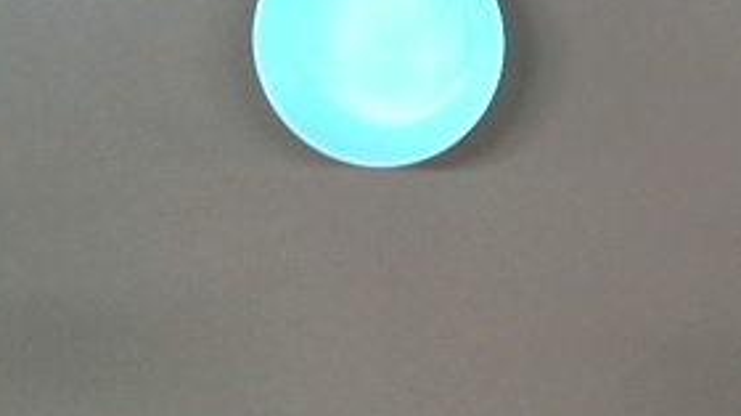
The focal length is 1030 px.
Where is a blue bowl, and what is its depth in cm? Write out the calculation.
Position in the image: (379, 41)
Opposite edges: (252, 41), (504, 41)
Size in the image = 504 − 252 = 252 px
Physical size ≈ 12.1 cm
Depth = focal length × physical size ÷ size in the image = 1030 × 12.1 ÷ 252 = 49.5 cm
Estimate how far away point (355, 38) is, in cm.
52.2
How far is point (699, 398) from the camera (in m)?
0.554
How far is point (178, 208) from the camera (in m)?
0.547
